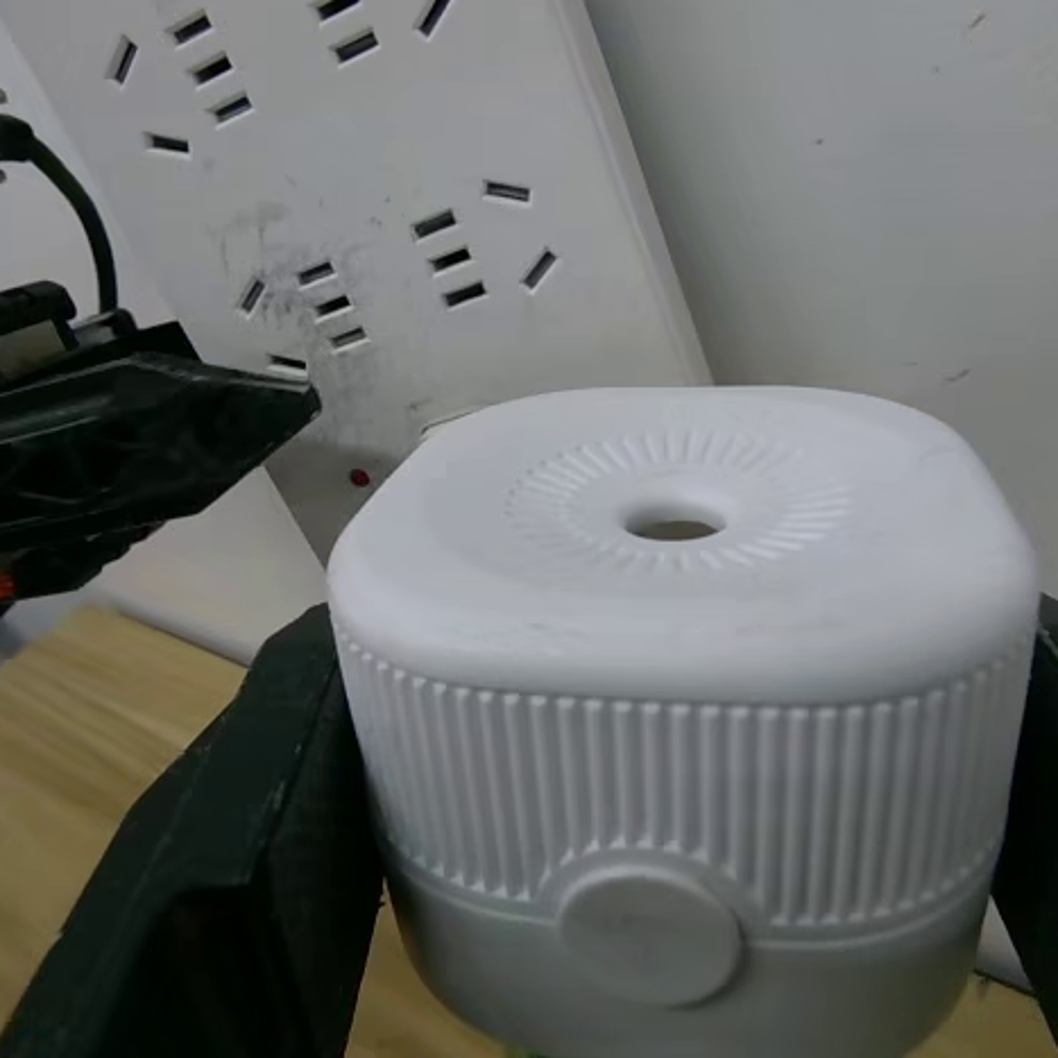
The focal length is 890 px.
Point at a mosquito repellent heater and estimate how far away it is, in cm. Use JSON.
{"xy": [685, 696], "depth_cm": 5.8}
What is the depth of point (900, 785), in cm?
6.1
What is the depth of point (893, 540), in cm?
6.9
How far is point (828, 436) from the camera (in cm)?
9.1
